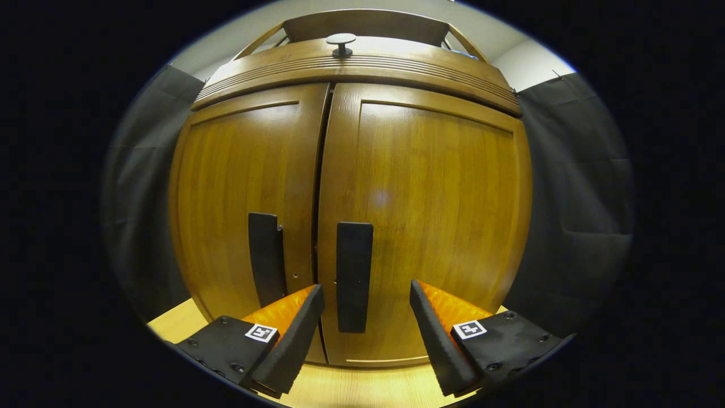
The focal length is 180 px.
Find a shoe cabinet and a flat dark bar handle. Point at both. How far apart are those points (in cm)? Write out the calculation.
Shoe cabinet: pixel (351, 187), depth: about 18.4 cm
Flat dark bar handle: pixel (353, 276), depth: about 15.6 cm
Difference across the image: about 9.5 cm
Depth difference = 18.4 - 15.6 = 2.8 cm
Straight-line distance = sqrt(difference across the image^2 + depth difference^2) = sqrt(9.5^2 + 2.8^2) = 9.9 cm
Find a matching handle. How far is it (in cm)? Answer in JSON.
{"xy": [266, 258], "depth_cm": 14.8}
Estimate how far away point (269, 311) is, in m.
0.089
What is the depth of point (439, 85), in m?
0.174
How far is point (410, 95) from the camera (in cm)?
17.6
